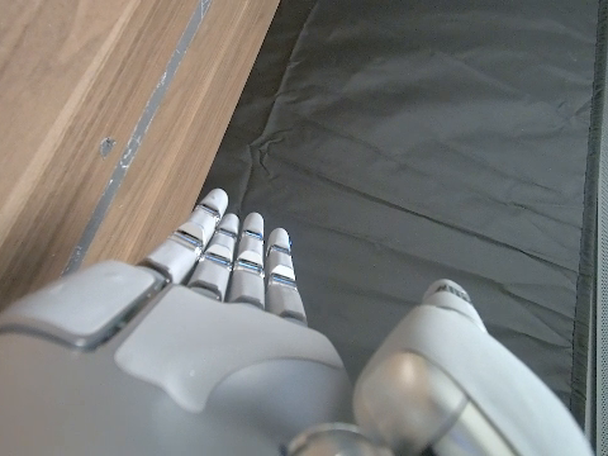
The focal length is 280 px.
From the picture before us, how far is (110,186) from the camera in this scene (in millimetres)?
226

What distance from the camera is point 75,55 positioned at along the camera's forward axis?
0.153 metres

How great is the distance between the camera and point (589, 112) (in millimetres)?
813

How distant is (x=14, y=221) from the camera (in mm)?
143

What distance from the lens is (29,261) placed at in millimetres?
162

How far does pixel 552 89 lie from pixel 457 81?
0.869 feet

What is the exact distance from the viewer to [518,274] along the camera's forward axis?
0.648 m

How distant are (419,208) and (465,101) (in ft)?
0.958

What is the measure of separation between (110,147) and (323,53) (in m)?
0.576

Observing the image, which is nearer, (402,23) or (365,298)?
(365,298)

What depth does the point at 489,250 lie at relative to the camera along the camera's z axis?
64.5 cm

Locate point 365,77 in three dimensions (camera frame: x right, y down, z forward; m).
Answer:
(0.135, -0.315, 0.673)

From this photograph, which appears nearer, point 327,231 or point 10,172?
point 10,172

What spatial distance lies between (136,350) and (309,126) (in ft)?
1.962

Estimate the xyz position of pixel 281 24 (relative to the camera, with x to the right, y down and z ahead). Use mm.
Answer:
(-54, -425, 649)

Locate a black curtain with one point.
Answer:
(432, 139)

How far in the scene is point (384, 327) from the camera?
0.546 meters

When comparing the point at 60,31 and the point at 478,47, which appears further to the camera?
the point at 478,47
